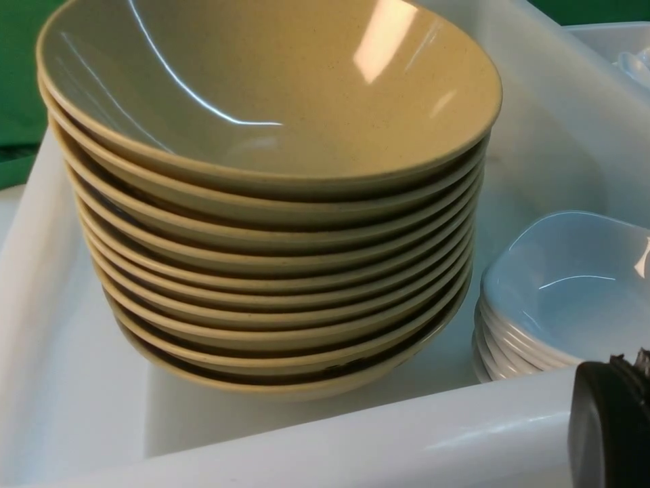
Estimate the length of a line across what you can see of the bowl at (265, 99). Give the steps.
True span ~ 18.9 cm
Edge pixels: (56, 100), (500, 100)
Span in the image = 500 - 56 = 444 px
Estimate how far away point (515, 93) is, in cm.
57.1
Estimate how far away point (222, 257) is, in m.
0.242
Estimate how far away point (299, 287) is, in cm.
26.0
